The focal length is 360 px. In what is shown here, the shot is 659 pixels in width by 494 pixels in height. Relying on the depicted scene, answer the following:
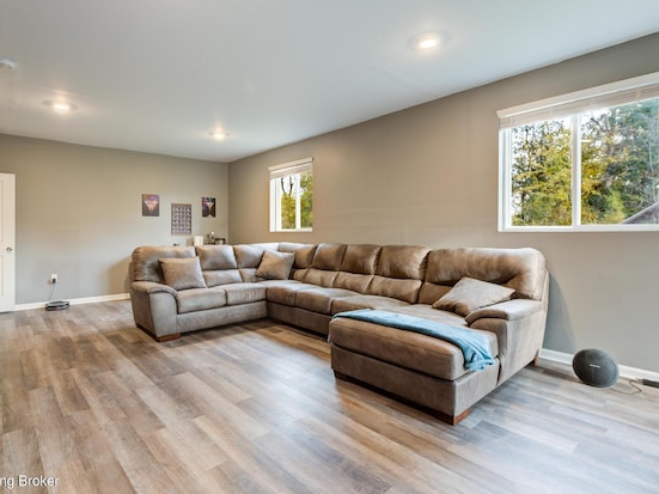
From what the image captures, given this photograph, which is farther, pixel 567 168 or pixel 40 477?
pixel 567 168

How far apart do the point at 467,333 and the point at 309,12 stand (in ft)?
7.89

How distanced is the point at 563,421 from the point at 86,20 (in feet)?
13.6

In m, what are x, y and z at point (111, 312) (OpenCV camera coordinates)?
(-3.17, 0.96, 5.03)

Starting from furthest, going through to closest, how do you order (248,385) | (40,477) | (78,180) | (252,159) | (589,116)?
(252,159) > (78,180) > (589,116) > (248,385) > (40,477)

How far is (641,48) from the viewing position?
115 inches

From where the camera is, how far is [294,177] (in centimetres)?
612

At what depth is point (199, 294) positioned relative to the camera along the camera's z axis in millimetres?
4043

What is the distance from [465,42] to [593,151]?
1472 mm

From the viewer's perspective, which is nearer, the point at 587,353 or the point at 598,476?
the point at 598,476

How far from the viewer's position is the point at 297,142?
5922mm

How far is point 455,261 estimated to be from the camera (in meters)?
3.57

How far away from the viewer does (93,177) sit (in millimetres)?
5783

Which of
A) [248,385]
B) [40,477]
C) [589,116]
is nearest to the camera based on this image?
[40,477]

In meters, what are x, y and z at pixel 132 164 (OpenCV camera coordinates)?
(-3.52, -1.47, 6.19)

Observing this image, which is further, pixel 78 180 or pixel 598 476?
pixel 78 180

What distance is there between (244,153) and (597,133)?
209 inches

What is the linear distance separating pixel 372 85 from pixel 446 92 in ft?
2.75

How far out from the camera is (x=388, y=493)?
161 cm

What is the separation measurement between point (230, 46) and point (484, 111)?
255 centimetres

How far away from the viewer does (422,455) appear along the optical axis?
190cm

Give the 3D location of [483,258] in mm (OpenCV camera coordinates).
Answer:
(1418, 111, 3409)

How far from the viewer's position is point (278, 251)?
216 inches
